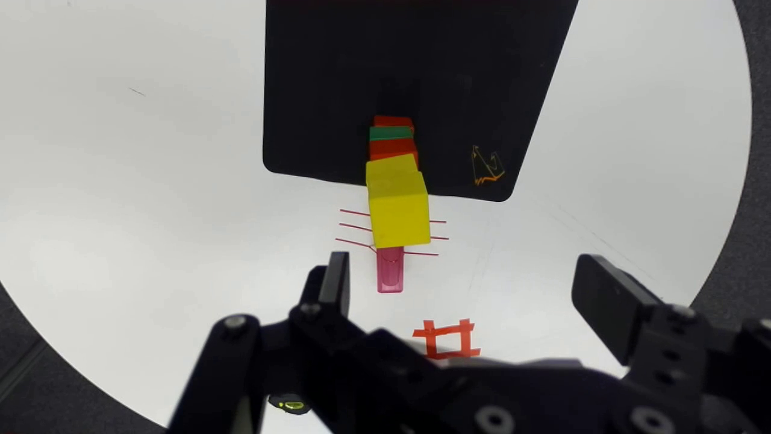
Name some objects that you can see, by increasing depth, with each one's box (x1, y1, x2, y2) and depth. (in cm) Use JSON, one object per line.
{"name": "yellow block", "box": [366, 154, 417, 186], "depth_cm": 40.9}
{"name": "red block", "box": [369, 138, 418, 165], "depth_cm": 45.5}
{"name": "green block", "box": [369, 126, 413, 141], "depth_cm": 50.5}
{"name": "red block", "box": [373, 115, 414, 134], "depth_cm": 55.8}
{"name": "black mat", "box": [263, 0, 577, 201], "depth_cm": 56.2}
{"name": "red block", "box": [376, 247, 405, 294], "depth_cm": 67.9}

